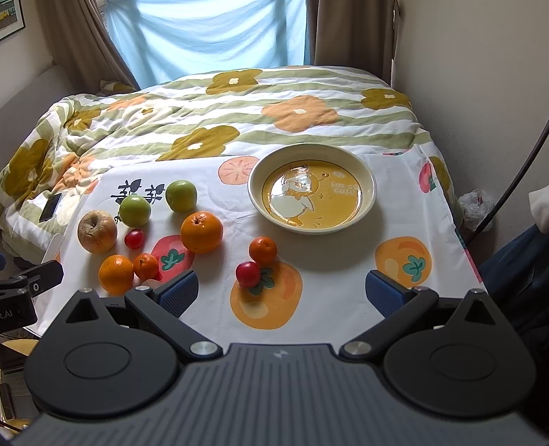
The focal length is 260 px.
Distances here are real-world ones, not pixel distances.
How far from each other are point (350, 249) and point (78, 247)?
468 millimetres

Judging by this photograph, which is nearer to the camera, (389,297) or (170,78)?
(389,297)

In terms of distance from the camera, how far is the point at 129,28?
114.2 cm

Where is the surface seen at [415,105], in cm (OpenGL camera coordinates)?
(71.7, 58.9, -109.0)

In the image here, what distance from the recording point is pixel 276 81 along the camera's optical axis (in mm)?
1094

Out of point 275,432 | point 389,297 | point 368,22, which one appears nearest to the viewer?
point 275,432

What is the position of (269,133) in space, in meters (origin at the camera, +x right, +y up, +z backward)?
(-0.018, 0.296, -0.839)

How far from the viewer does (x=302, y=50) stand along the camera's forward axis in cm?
139.5

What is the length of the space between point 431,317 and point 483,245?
3.124 feet

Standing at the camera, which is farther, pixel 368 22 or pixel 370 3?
pixel 368 22

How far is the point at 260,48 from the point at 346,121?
0.95 m

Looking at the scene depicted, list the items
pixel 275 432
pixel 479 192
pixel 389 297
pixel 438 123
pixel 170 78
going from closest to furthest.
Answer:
pixel 275 432 → pixel 389 297 → pixel 479 192 → pixel 438 123 → pixel 170 78

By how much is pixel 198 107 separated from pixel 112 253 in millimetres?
872

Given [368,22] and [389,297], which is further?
[368,22]

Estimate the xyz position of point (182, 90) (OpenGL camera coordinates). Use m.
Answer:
(-0.477, 0.674, -1.157)

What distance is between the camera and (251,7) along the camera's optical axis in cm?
115.5

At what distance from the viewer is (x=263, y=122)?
34.94 inches

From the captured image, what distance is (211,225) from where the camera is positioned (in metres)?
0.34

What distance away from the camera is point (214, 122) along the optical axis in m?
0.90

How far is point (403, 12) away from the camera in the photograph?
2.946ft

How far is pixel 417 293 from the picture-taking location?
8.4 cm

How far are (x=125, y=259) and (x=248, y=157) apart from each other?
11.64 inches

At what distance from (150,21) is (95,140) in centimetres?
90.3
